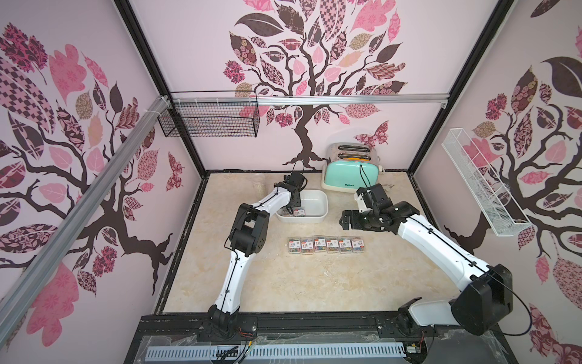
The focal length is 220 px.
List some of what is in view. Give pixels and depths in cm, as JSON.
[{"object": "paper clip box", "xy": [358, 246], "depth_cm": 92.8}, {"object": "paper clip box side-left", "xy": [307, 243], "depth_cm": 93.0}, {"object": "paper clip box", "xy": [332, 242], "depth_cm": 93.2}, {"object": "paper clip box", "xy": [294, 243], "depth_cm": 93.0}, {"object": "paper clip box", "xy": [319, 242], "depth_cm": 93.5}, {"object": "paper clip box", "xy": [345, 242], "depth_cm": 93.2}]
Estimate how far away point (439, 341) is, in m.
0.722
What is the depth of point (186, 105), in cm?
92.9
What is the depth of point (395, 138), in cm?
113.7
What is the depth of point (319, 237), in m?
0.965
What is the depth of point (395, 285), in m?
0.847
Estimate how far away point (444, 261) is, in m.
0.468
